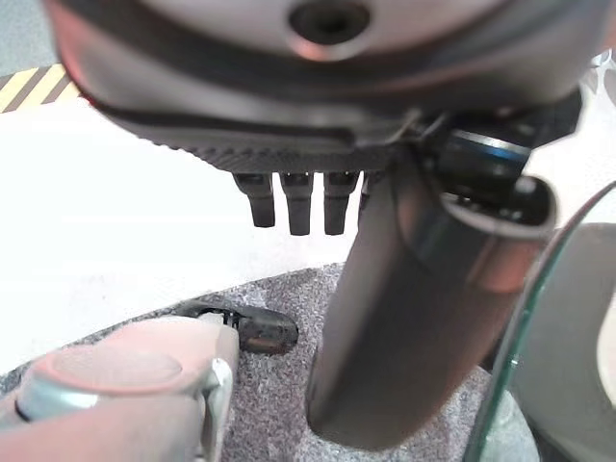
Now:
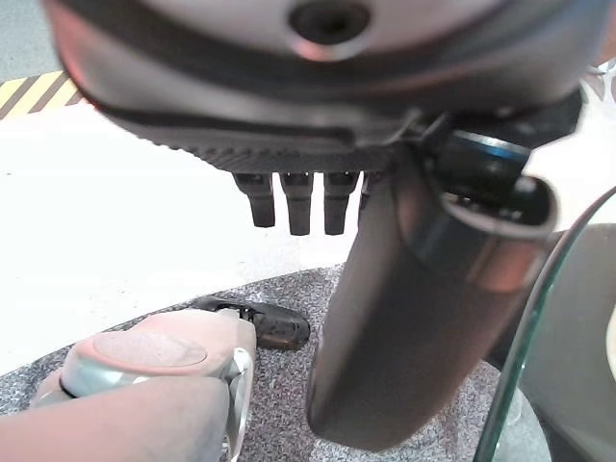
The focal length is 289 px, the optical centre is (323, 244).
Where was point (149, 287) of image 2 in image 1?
[130, 291]
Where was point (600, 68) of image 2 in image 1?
[594, 61]
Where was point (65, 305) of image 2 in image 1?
[42, 311]
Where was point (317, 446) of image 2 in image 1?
[306, 450]
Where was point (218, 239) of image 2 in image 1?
[202, 240]
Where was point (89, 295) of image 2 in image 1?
[66, 300]
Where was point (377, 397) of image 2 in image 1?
on the gripper
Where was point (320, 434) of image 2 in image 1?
on the gripper
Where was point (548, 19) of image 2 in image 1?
on the gripper
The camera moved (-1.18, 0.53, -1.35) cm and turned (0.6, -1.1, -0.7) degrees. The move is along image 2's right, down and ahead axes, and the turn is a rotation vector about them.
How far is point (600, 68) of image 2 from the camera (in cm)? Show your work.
Same point in image 1: (594, 61)
Lens distortion: small
With the camera's turn undone = (594, 61) rotated by (-0.6, 1.1, 0.7) degrees = (605, 65)
Shift in x = 605 - 600 = 5 px, too small to triangulate
Estimated depth: about 88.3 cm
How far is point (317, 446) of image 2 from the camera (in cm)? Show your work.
Same point in image 1: (306, 450)
Lens distortion: small
With the camera's turn undone = (306, 450) rotated by (-0.6, 1.1, 0.7) degrees = (309, 454)
Shift in x = 309 - 317 = -8 px, too small to triangulate
Estimated depth: about 45.9 cm
